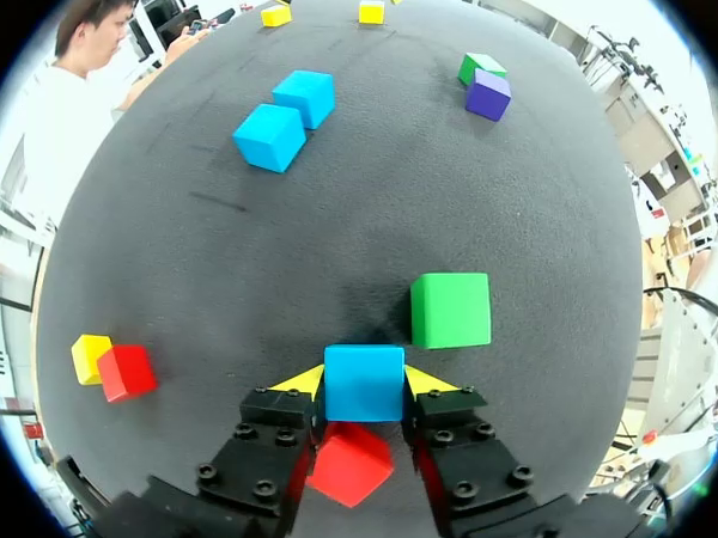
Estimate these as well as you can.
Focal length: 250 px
Find the distance between the blue cube at column 364, row 381 and the camera. [millimeters] Leave out the unit.
90
Range to the green cube at column 450, row 310 (millimeters)? Leave out the unit.
96
Could you work out the distance between the blue cube at column 364, row 381 and the green cube at column 450, row 310 (millimeters)? Leave out the unit.
45
Does the surface at column 316, row 239 fall at a range of less than 60 mm from the camera? True or false?
false
When you look at this picture and think about how far things are from the camera, which would you say is nearer, the red cube at column 350, row 463 or the surface at column 347, row 238?
red cube at column 350, row 463
How far does the camera sit from the surface at column 566, row 370 (millimeters)? Leave out the unit.
114
How far off is the surface at column 540, row 370 from the red cube at column 350, row 463 (millimeters)? Leave out the unit.
121
